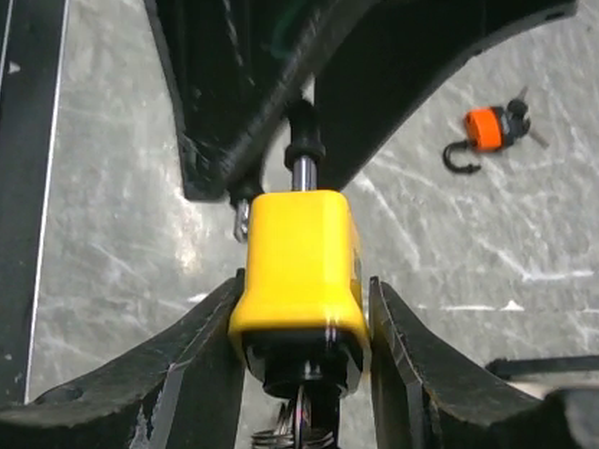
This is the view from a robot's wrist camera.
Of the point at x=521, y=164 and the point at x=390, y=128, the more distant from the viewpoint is the point at x=521, y=164.
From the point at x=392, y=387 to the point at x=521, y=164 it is 0.57 meters.
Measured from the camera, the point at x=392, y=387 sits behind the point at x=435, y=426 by 0.03 meters.
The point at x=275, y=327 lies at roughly 0.11 meters from the camera.
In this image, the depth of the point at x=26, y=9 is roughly 0.46 meters.
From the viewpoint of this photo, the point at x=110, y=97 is 0.45 meters away.
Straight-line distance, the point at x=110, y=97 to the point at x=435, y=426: 0.45 meters.
